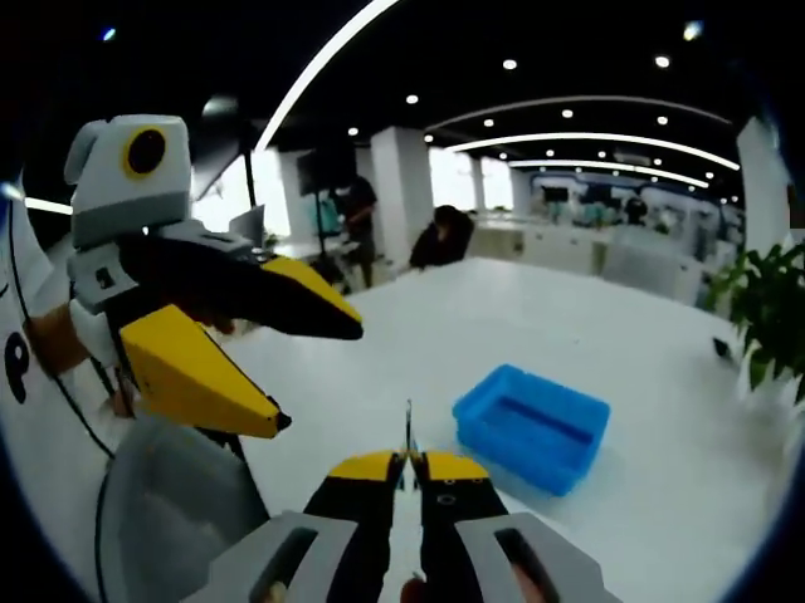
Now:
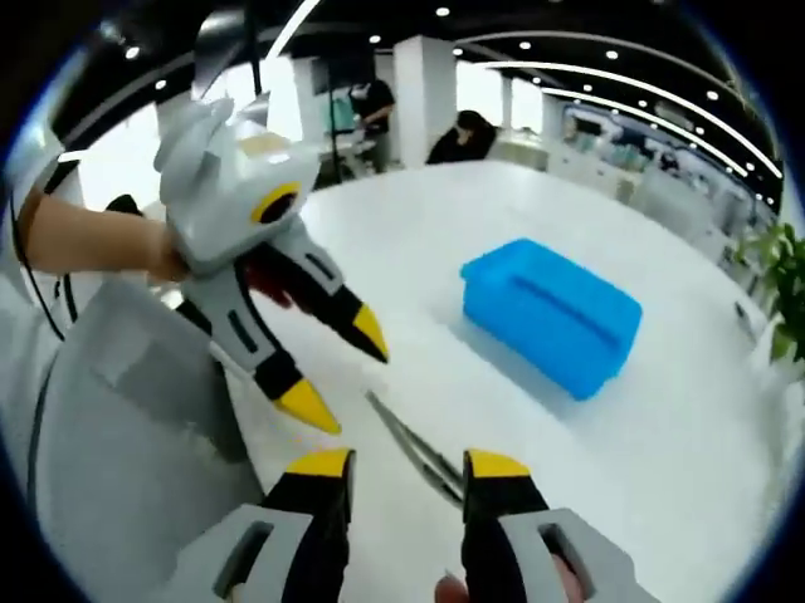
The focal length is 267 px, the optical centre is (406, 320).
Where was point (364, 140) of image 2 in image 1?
[349, 240]
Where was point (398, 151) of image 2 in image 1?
[382, 250]
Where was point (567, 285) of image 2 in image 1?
[545, 400]
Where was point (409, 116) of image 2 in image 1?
[390, 213]
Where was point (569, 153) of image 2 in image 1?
[542, 227]
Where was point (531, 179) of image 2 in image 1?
[510, 273]
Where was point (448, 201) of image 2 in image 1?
[435, 320]
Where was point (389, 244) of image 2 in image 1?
[387, 376]
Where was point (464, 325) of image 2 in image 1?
[459, 452]
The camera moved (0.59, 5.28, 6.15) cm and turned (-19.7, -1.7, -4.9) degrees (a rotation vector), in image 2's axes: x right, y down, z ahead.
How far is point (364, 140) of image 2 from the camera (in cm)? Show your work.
In image 1: (349, 240)
Lens distortion: too large to triangulate
Depth by eye ≈ 208.0 cm
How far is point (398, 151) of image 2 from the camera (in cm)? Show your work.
In image 1: (382, 250)
Lens distortion: too large to triangulate
Depth by eye ≈ 402.2 cm
